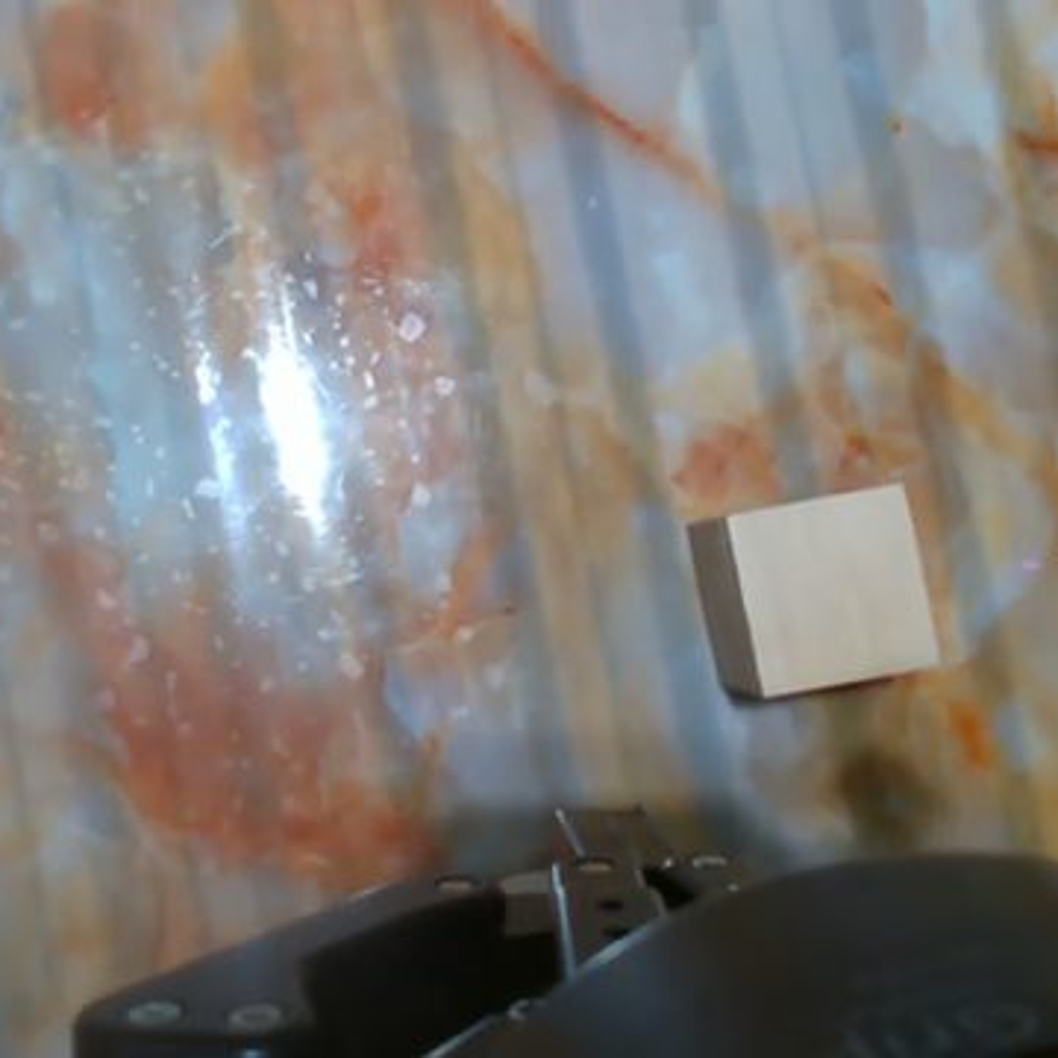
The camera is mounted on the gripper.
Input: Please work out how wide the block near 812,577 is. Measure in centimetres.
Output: 5.9
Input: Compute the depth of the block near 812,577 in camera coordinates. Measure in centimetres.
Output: 35.7
